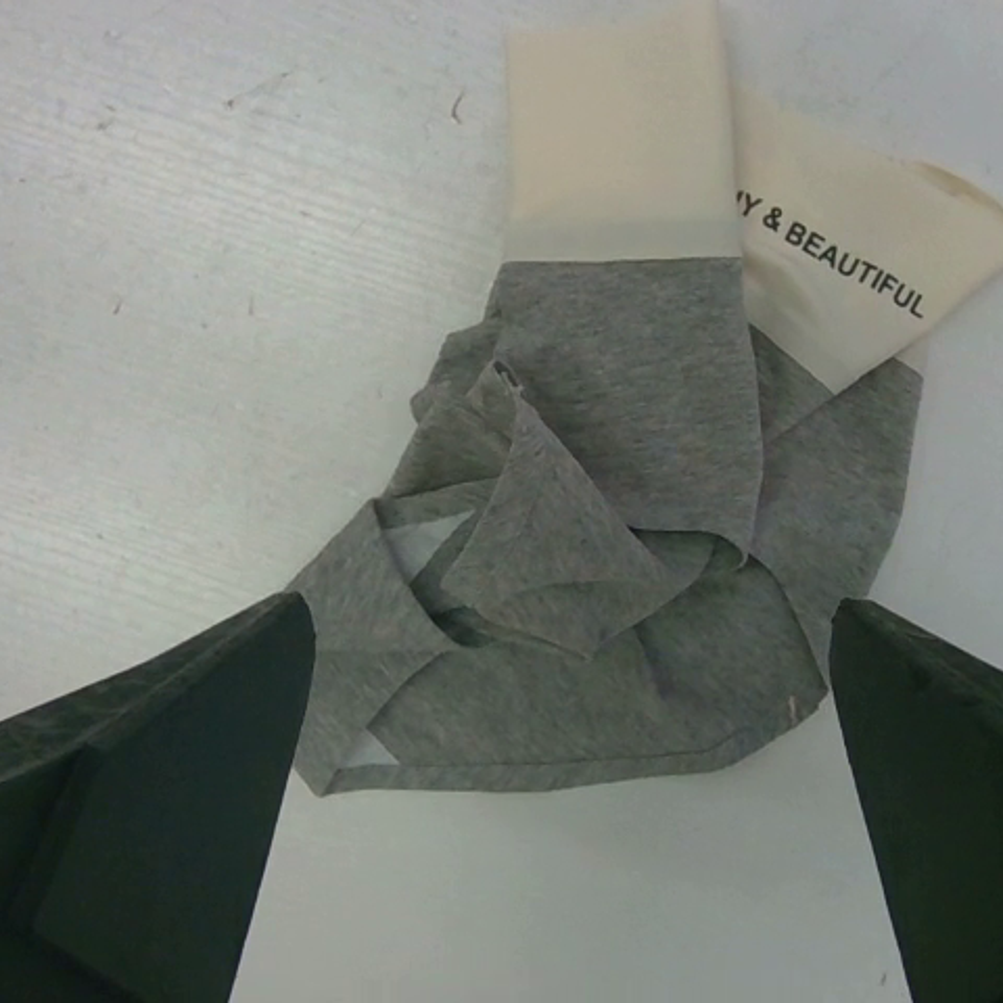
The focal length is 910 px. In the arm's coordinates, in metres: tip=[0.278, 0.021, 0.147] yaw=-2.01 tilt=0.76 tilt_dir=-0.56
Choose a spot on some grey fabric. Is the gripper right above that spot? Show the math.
Grey fabric: pixel (609, 552)
Spot straight below the gripper: (537, 534)
Offset right in the image: about 0.019 m
Offset up in the image: about -0.005 m
Image right, in the arm's axes = (cos(yaw), sin(yaw)) = (cos(-2.01), sin(-2.01)) = (-0.425, -0.905)
Image up, in the arm's axes = (-sin(yaw), cos(yaw)) = (0.905, -0.425)
Move = offset right * image right + offset up * image up = 0.019 * (-0.425, -0.905) + (-0.005) * (0.905, -0.425) = (-0.013, -0.015) m
Goal = tip + move = (0.278, 0.021) + (-0.013, -0.015) = (0.265, 0.006) m
Distance to move = sqrt((-0.013)^2 + (-0.015)^2) = 0.01985 m
Lined up (within 0.02 m)? 0.01985 < 0.02, so yes
